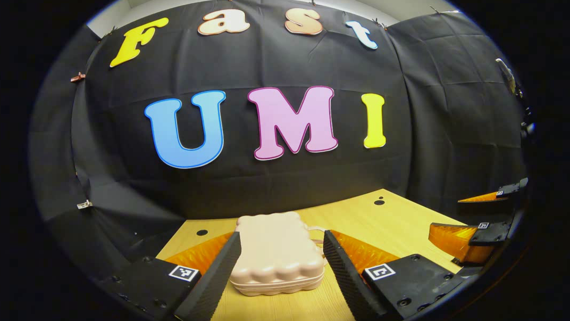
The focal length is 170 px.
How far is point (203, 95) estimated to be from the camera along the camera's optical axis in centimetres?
52.0

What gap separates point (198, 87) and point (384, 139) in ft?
2.892

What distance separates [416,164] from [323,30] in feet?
3.332

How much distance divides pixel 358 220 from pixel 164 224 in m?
0.880

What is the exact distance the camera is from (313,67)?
0.607 meters

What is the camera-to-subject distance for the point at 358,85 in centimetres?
67.5

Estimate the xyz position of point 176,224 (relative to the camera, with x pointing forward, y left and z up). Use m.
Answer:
(0.641, 0.514, -0.355)

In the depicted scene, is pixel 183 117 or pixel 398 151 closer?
pixel 183 117

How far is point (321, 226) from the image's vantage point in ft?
1.957

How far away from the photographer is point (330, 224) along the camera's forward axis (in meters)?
0.599

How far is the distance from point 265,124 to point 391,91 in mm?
728

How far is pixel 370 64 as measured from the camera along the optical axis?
2.209 feet

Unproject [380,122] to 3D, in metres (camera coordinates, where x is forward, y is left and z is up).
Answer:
(0.740, -0.484, 0.215)

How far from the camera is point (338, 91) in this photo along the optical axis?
657mm

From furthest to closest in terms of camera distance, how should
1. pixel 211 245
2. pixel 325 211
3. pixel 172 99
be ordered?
pixel 325 211, pixel 172 99, pixel 211 245

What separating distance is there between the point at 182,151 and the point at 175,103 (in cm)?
20.8

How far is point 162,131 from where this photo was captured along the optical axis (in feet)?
1.655

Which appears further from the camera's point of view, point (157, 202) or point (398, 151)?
point (398, 151)

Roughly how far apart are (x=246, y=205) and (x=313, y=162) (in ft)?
1.132

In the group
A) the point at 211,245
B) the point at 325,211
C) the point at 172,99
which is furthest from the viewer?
the point at 325,211

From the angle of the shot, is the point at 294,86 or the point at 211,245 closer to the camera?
the point at 211,245

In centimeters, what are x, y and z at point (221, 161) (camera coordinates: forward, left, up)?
(60.6, 23.6, -0.5)

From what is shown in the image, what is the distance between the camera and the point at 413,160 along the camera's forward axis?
854 mm
